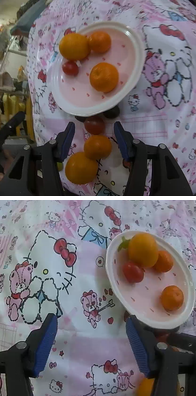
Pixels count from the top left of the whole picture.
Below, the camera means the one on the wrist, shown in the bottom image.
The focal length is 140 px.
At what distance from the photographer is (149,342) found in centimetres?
8.4

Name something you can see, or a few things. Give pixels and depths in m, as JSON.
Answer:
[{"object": "pink plate", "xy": [137, 299], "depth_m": 0.240}]

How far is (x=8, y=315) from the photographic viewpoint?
0.541 feet

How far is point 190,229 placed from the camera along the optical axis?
34.7 centimetres

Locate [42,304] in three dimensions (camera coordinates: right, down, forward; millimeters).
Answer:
(-71, 9, 176)

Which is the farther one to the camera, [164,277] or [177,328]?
[164,277]

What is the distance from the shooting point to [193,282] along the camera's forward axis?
10.87 inches

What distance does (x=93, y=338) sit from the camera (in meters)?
0.193

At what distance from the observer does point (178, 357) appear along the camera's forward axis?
0.230ft

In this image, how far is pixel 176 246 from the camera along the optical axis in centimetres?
31.0

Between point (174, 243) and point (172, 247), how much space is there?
4.3cm

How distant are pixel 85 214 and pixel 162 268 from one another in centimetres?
18.9

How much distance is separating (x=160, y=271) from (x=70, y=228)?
0.620ft

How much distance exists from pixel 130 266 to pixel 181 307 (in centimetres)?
12.9

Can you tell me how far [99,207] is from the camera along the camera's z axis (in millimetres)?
275

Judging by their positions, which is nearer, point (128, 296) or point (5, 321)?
point (5, 321)

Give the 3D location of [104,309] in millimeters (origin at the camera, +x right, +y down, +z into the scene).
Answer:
(9, 17, 212)

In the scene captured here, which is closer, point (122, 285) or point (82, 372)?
point (82, 372)
